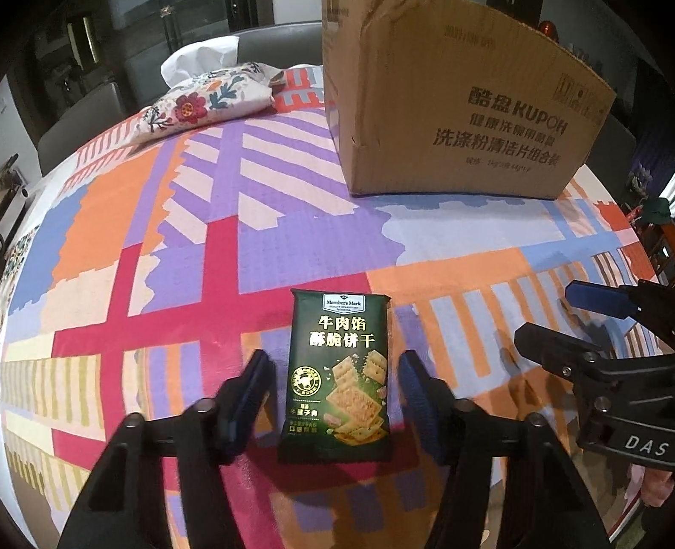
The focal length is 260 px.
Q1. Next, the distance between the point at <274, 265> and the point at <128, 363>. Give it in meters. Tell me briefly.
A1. distance from the point at <274, 265> to the point at <128, 363> is roughly 0.117 meters

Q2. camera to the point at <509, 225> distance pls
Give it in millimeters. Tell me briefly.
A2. The point at <509, 225> has a depth from the camera of 179 millimeters.

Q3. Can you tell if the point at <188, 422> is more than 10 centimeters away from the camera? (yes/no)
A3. no

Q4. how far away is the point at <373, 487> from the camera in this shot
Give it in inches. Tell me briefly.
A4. From the viewpoint of this photo, the point at <373, 487> is 3.7 inches away.

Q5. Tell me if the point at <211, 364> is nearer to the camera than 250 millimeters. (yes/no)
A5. yes

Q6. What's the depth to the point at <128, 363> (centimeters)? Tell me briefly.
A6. In camera coordinates, the point at <128, 363> has a depth of 11.9 centimeters.

